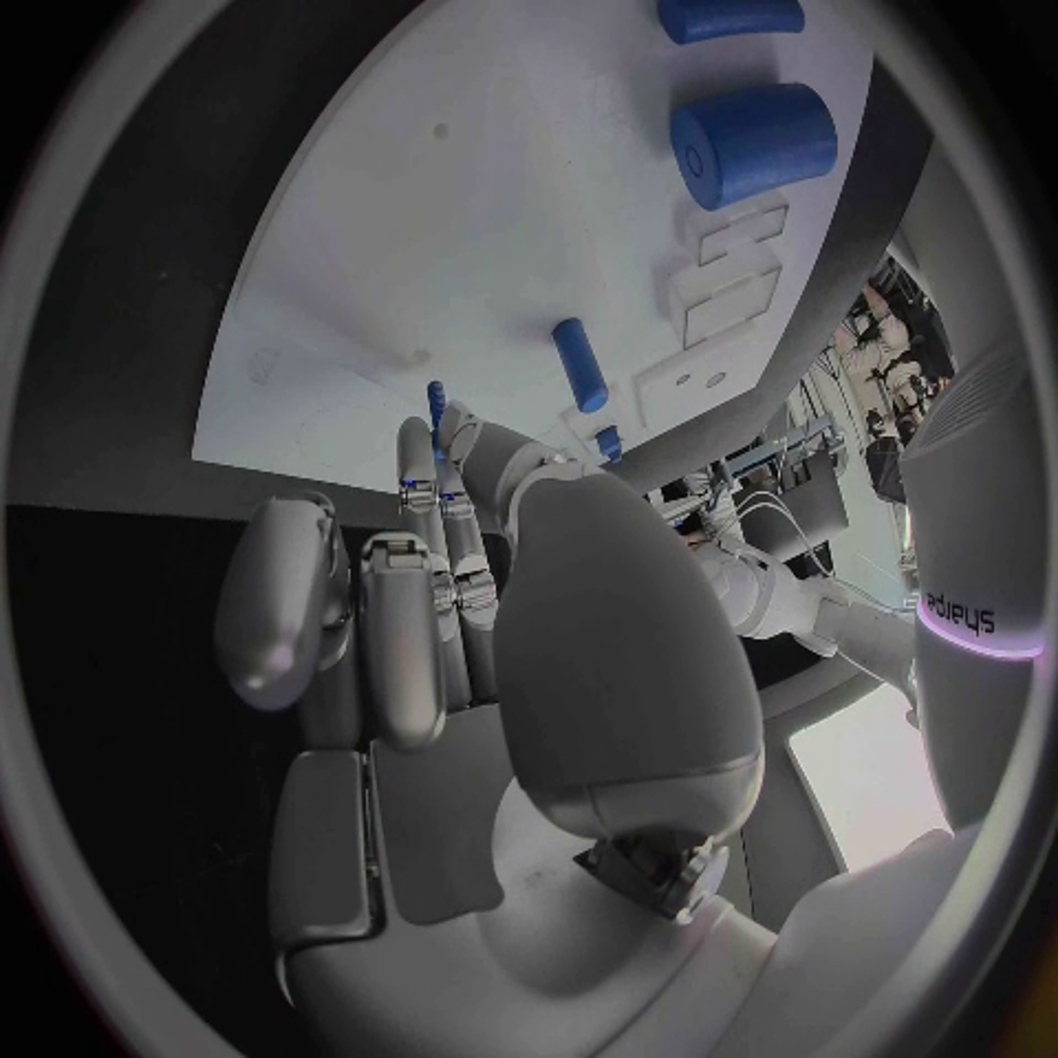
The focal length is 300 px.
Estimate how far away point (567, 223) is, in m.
0.095
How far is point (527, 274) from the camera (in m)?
0.114
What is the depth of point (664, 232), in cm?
10.4
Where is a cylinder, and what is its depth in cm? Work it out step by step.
Position in the image: (583, 369)
Edge pixels: (566, 323), (597, 410)
Size in the image = sqrt((597 - 566)^2 + (410 - 323)^2) = 92 px
Actual size ≈ 4.0 cm
Depth = focal length * actual size / size in the image = 300 * 4.0 / 92 = 13.0 cm
